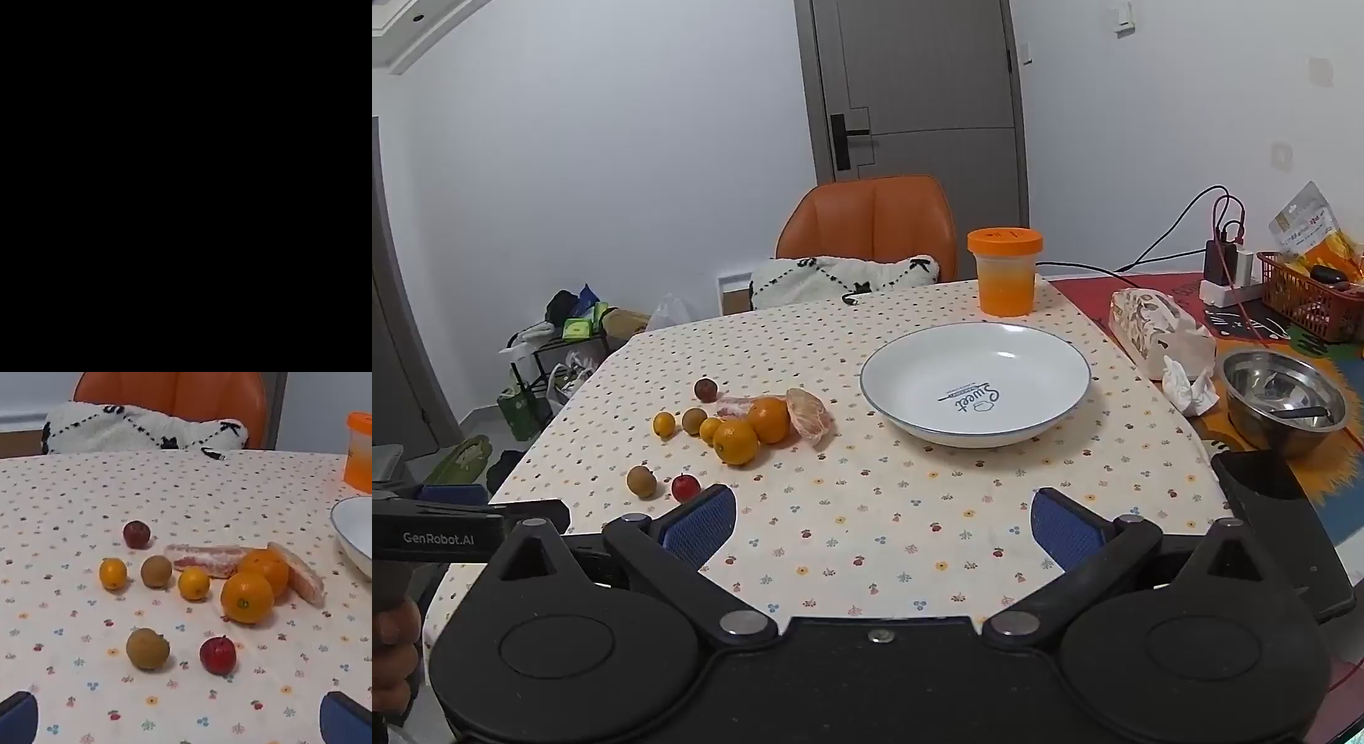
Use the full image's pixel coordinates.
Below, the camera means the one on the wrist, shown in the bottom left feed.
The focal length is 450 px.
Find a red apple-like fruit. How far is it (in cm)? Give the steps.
Pixel: (217, 654)
Endpoints: (215, 636), (220, 676)
Apparent span = sqrt((220 - 215)^2 + (676 - 636)^2) = 40 px
Real span ≈ 2.7 cm
Depth = focal length * real span / apparent span = 450 * 2.7 / 40 = 30.4 cm
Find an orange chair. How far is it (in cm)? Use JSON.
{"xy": [173, 386], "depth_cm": 104.8}
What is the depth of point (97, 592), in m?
0.36
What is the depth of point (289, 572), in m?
0.36
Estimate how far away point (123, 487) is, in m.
0.54
